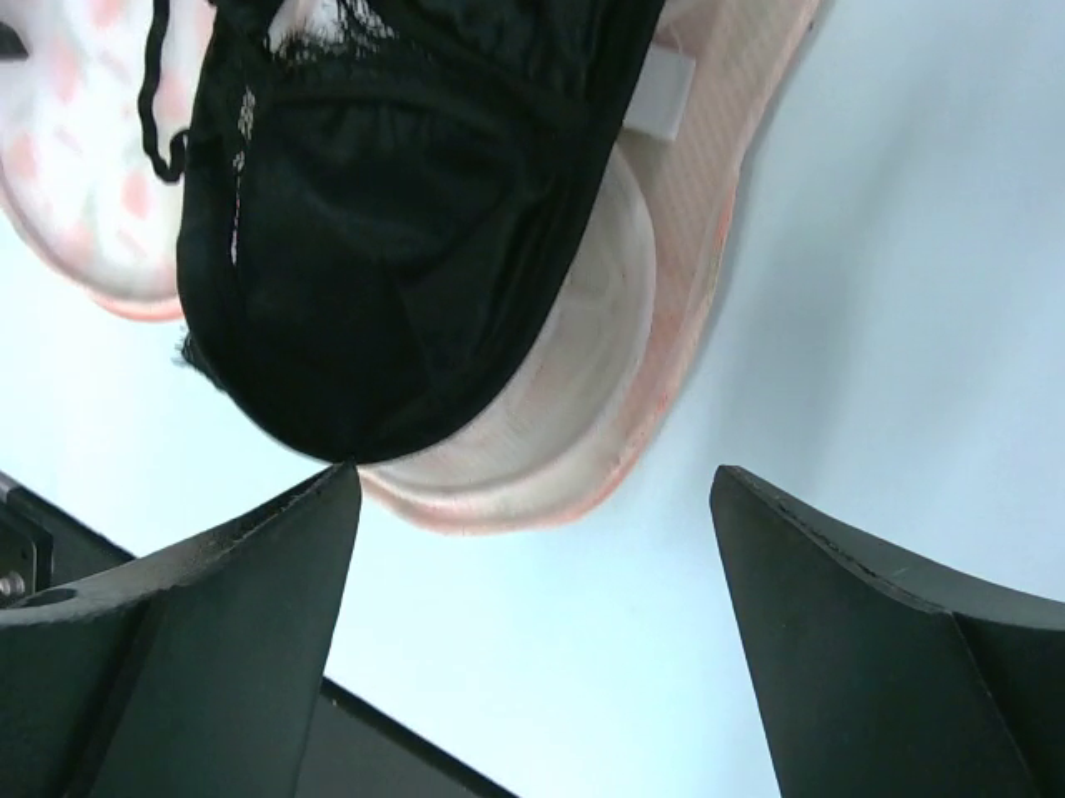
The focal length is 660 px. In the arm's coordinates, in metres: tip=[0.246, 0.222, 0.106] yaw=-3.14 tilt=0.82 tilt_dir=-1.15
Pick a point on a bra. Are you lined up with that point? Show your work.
Bra: pixel (383, 216)
Spot straight below the gripper: (617, 417)
Offset right in the image: about -0.077 m
Offset up in the image: about 0.065 m
Image right, in the arm's axes = (cos(yaw), sin(yaw)) = (cos(-3.14), sin(-3.14)) = (-1.000, -0.002)
Image up, in the arm's axes = (-sin(yaw), cos(yaw)) = (0.002, -1.000)
Move = offset right * image right + offset up * image up = -0.077 * (-1.000, -0.002) + 0.065 * (0.002, -1.000) = (0.077, -0.065) m
New position = tip + move = (0.246, 0.222) + (0.077, -0.065) = (0.323, 0.157) m
Length of the move = sqrt(0.077^2 + (-0.065)^2) = 0.101 m
Lined up (within 0.02 m)? 0.101 >= 0.02, so no
